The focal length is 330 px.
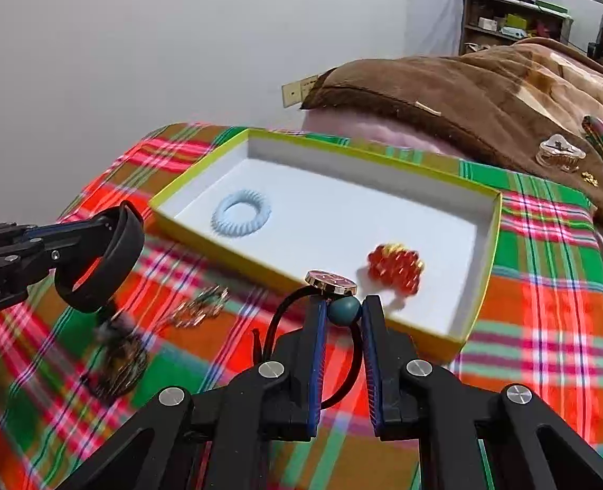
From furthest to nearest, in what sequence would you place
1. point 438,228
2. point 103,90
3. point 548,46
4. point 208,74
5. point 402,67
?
point 548,46 → point 208,74 → point 103,90 → point 402,67 → point 438,228

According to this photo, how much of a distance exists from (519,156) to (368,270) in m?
0.324

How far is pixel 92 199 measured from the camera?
35.1 cm

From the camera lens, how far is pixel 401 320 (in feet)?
0.560

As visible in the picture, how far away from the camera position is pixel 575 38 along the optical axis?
4.081 ft

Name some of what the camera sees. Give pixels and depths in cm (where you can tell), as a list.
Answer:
- tray (481, 288): 18.4 cm
- beaded cord (344, 311)

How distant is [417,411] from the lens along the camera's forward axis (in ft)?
0.214

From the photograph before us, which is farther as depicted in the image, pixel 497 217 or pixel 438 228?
pixel 438 228

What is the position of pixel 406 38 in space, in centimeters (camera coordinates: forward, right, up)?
(137.0, 51.9, 106.9)

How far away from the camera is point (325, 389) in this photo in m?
0.181

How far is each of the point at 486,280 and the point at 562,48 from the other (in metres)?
1.617

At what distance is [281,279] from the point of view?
0.209 metres

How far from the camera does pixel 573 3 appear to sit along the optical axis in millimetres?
1121

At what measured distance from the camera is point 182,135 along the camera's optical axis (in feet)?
1.422

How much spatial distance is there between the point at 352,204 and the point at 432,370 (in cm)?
22.8

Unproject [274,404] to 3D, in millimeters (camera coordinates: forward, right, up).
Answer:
(71, -7, -38)

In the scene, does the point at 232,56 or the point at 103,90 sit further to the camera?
the point at 232,56

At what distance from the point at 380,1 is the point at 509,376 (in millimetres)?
1544
